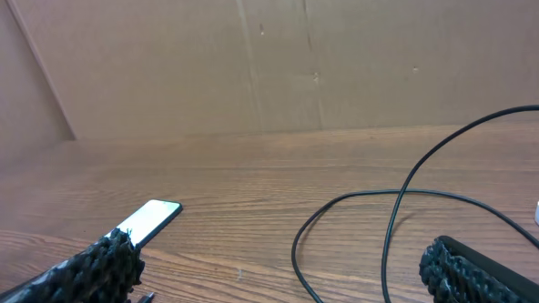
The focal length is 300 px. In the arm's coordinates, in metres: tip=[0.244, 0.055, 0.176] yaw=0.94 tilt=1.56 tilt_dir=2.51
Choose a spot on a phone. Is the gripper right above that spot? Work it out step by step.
Phone: at (144, 224)
Where the gripper would land: below the picture
Gap right in the picture: about -0.252 m
Gap up in the picture: about 0.269 m
Picture right, in the arm's axes = (cos(yaw), sin(yaw)) = (cos(0.94), sin(0.94)) = (0.590, 0.808)
Picture up, in the arm's axes = (-sin(yaw), cos(yaw)) = (-0.808, 0.590)
Move = gap right * picture right + gap up * picture up = -0.252 * (0.590, 0.808) + 0.269 * (-0.808, 0.590) = (-0.366, -0.045) m
Goal = tip + move = (0.244, 0.055) + (-0.366, -0.045) = (-0.122, 0.010) m
Length of the move = sqrt((-0.366)^2 + (-0.045)^2) = 0.369 m
Lined up (within 0.02 m)? 0.369 >= 0.02, so no
